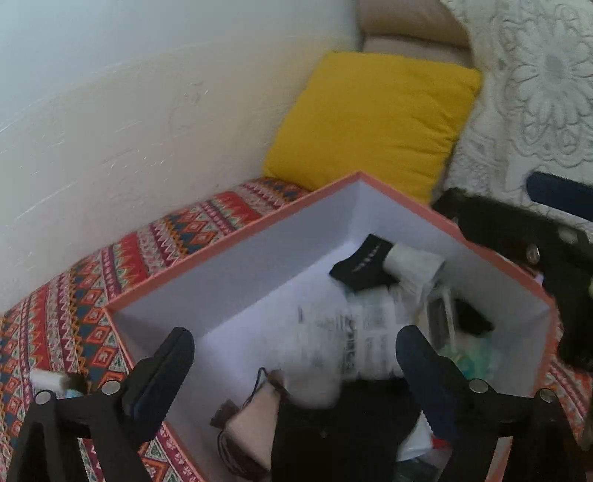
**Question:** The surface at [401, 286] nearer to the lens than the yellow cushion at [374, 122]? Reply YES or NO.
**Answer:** YES.

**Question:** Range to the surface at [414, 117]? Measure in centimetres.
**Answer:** 36.7

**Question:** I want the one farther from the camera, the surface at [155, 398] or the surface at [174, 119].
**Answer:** surface at [174, 119]

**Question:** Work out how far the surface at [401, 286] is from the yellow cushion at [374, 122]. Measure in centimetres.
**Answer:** 33.9

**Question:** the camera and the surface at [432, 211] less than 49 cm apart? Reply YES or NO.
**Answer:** YES.

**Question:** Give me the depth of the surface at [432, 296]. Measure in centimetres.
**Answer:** 25.1

